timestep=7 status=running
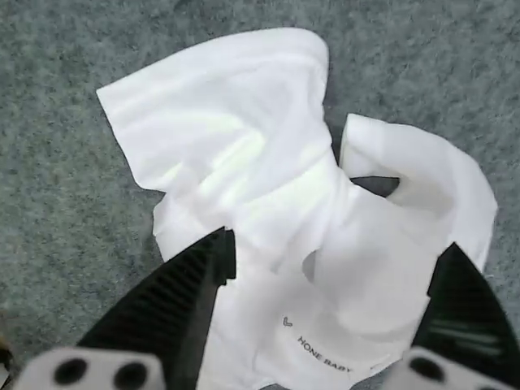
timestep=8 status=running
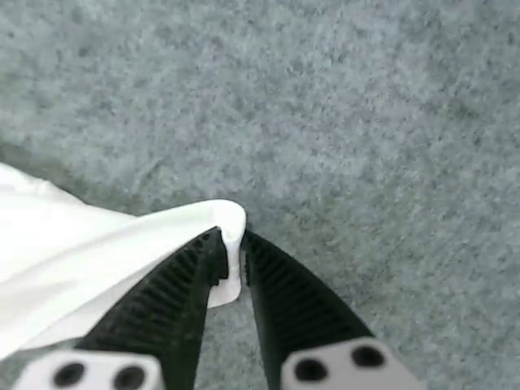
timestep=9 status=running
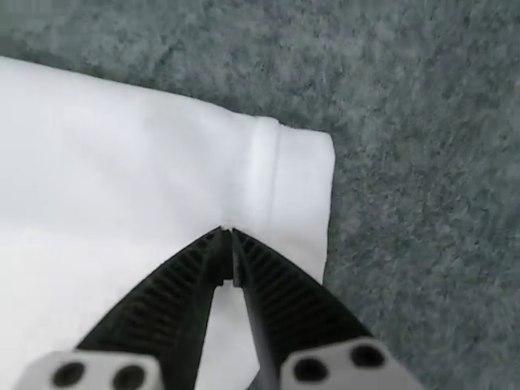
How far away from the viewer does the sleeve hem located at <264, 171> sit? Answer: 12.8cm.
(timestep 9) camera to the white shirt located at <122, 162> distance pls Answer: 12.4cm.
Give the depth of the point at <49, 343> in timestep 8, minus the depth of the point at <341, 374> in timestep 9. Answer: 5.5cm.
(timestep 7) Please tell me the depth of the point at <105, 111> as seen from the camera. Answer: 17.2cm.
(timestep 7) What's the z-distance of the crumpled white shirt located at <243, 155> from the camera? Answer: 17.0cm.
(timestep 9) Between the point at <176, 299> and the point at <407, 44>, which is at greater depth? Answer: The point at <407, 44>.
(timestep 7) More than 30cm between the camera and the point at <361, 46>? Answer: No.
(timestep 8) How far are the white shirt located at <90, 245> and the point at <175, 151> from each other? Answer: 4.1cm.
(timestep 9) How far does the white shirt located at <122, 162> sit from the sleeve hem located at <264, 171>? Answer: 4.8cm.
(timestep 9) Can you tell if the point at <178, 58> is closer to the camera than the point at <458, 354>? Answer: Yes.
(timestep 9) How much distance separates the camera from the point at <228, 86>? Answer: 13.1cm.
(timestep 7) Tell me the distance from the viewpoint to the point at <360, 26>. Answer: 16.4cm.
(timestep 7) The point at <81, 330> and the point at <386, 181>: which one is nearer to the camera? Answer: The point at <386, 181>.
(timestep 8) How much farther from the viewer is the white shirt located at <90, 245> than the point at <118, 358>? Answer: 4.4cm.
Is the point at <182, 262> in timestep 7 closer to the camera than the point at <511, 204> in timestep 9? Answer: Yes.
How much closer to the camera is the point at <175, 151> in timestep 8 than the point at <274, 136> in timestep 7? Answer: 4.8cm.
